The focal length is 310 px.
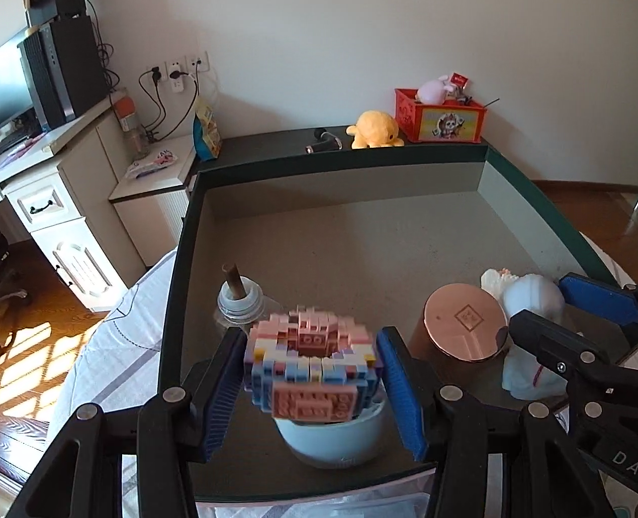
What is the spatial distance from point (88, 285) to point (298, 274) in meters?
1.112

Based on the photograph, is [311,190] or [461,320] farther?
[311,190]

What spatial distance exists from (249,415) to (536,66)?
1757 millimetres

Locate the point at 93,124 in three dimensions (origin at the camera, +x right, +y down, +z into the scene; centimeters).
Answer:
(-75.7, -45.4, 76.7)

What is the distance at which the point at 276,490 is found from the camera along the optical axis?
0.124 meters

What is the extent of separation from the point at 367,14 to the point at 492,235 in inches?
43.19

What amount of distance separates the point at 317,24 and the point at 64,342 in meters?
1.626

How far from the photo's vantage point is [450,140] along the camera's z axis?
1079 millimetres

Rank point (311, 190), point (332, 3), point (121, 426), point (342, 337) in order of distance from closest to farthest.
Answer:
point (121, 426)
point (342, 337)
point (311, 190)
point (332, 3)

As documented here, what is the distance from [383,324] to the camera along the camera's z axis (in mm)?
194

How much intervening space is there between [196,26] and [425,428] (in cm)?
126.4

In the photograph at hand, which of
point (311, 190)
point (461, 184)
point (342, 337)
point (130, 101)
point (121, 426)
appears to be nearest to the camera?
point (121, 426)

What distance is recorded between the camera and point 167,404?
0.229 ft

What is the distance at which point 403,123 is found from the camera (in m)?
1.132

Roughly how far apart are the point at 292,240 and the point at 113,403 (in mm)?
186

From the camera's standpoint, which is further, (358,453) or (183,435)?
(358,453)

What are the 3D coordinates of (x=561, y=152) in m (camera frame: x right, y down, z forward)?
(1.496, -0.643, 1.384)

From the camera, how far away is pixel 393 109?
1180 millimetres

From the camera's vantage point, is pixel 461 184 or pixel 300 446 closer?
pixel 300 446

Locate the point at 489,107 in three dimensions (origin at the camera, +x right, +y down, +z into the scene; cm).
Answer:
(82.3, -71.8, 119.1)

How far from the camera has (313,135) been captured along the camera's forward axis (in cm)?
113.8

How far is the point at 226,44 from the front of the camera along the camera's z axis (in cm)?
90.8

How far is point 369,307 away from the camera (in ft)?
0.671
